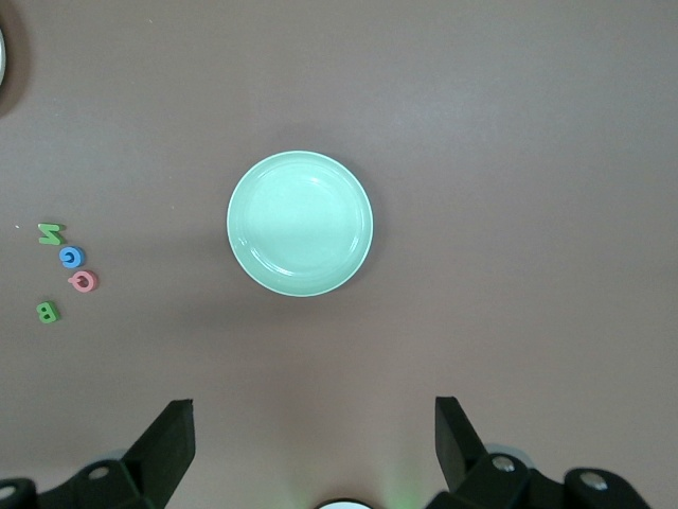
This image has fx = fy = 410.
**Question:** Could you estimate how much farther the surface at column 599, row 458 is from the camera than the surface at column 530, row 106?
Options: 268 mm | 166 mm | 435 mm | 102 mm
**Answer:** 102 mm

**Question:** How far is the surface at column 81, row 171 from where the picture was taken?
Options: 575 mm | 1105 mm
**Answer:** 575 mm

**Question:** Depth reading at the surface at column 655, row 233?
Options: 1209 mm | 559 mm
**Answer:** 559 mm

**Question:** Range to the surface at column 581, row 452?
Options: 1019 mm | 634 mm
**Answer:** 634 mm

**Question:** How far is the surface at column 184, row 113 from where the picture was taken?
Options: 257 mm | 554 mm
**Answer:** 554 mm

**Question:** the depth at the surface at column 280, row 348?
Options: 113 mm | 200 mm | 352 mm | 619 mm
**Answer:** 619 mm

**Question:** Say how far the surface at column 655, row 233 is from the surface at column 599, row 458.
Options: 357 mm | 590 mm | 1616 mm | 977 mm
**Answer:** 357 mm

